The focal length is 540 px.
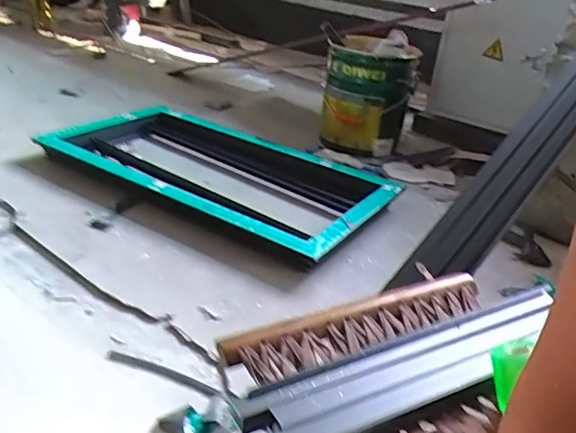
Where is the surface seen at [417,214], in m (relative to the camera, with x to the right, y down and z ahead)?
(0.340, -0.006, 1.413)

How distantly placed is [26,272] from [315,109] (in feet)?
5.09

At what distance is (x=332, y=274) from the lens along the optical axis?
44.03 inches

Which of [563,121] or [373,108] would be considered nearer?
[563,121]

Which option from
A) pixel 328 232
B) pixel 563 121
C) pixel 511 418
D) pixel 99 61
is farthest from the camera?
pixel 99 61

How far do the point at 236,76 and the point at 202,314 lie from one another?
5.265ft

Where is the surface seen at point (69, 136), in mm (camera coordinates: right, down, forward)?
(-585, -213, 1444)

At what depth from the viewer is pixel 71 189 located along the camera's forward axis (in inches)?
51.64

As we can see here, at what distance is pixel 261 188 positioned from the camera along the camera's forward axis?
4.710ft

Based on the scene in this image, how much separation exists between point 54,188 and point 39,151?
20.8 centimetres

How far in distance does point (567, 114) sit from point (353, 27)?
858 mm

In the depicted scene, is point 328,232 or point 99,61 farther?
point 99,61

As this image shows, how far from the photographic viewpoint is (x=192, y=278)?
1.05 metres

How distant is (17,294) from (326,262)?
1.913 feet

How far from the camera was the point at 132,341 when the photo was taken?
900 millimetres

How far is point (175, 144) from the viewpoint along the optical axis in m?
1.66

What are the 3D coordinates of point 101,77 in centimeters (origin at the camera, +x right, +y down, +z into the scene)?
(-78.0, -58.1, 226.4)

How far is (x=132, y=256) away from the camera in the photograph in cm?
109.0

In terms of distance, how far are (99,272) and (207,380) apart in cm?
34.5

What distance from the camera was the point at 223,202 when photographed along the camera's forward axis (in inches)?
49.20

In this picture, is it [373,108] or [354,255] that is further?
[373,108]

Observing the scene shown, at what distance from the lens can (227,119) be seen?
1.94m

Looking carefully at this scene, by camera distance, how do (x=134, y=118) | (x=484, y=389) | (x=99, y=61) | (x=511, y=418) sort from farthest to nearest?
(x=99, y=61)
(x=134, y=118)
(x=484, y=389)
(x=511, y=418)
